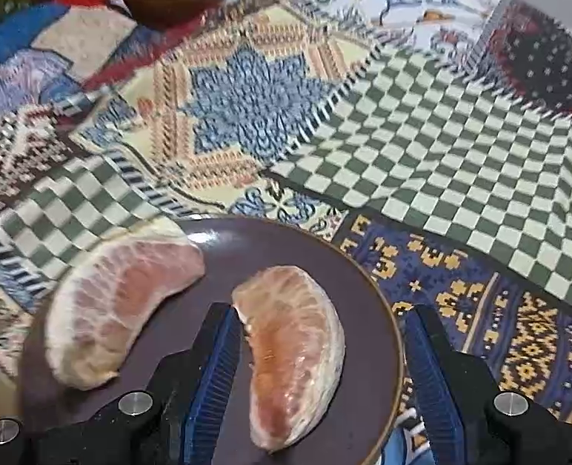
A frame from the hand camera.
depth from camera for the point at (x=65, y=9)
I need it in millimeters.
857

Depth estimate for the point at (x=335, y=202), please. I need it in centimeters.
30.1

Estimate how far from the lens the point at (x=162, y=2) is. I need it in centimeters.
81.3

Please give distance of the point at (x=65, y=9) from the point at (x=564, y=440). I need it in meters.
1.102

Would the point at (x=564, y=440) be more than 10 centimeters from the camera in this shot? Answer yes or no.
No

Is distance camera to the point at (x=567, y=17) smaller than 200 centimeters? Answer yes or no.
Yes

